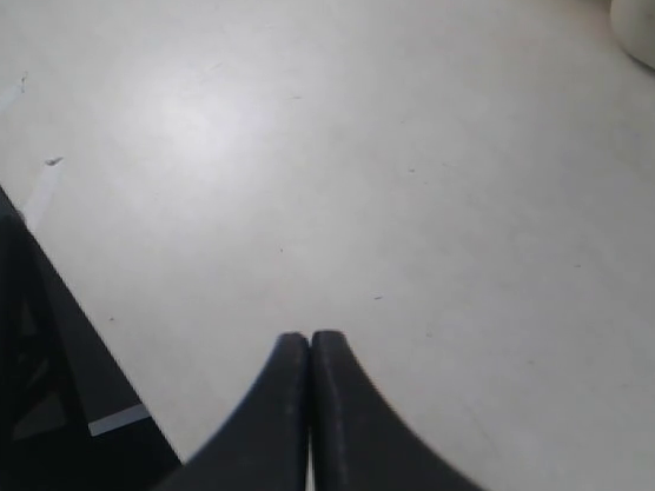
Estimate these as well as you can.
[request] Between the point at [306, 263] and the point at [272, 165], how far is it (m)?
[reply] It comes to 0.086 m.
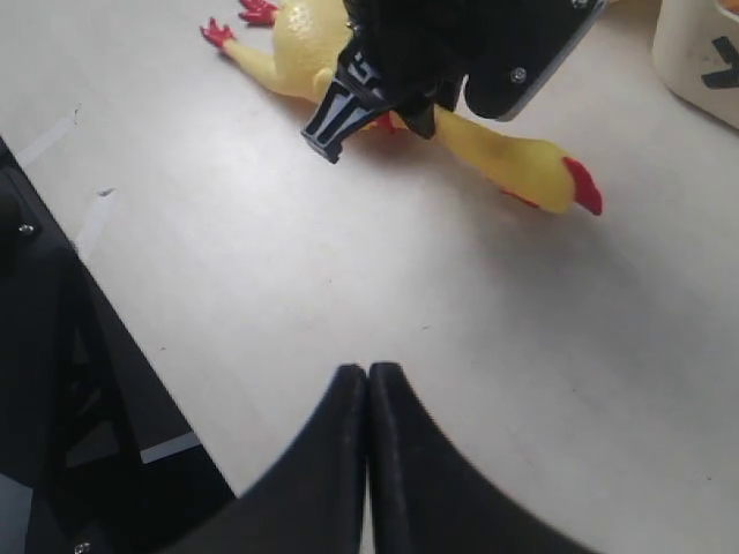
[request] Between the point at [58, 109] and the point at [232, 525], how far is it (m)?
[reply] It comes to 0.586 m.
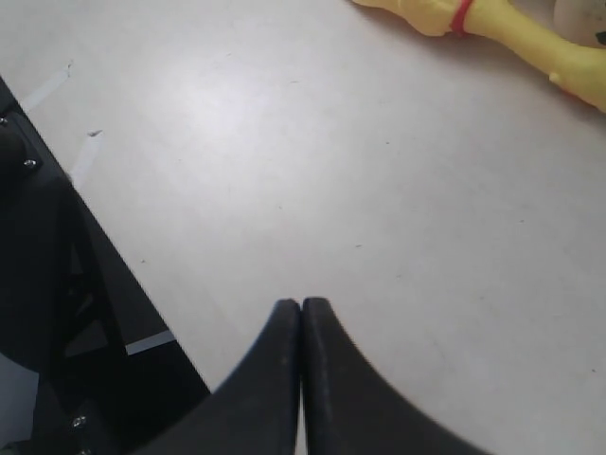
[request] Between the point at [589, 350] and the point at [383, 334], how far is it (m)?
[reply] It comes to 0.137 m.
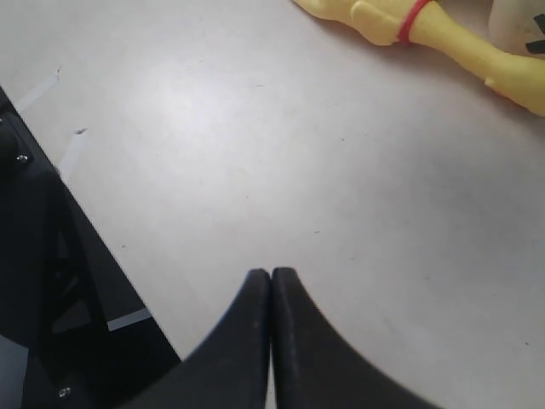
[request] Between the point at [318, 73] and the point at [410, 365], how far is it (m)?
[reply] It comes to 0.290 m.
